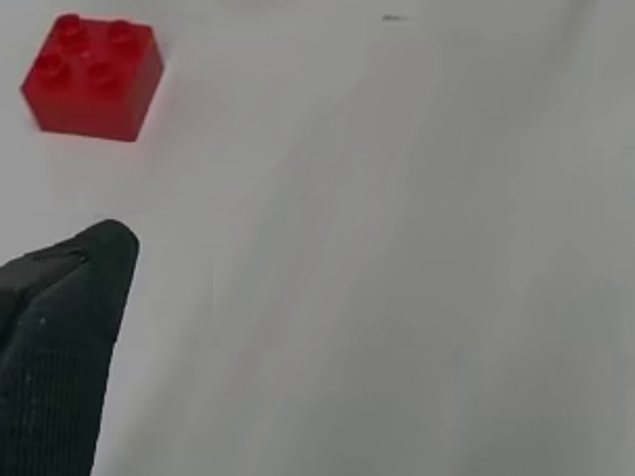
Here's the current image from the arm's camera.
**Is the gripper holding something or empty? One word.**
Unclear

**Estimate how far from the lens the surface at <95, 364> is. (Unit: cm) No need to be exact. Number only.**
9

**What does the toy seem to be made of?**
Hard plastic

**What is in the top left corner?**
It is a red toy building block with studs on top.

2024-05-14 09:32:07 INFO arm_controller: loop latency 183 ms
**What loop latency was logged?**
The logged loop latency was 183 ms.

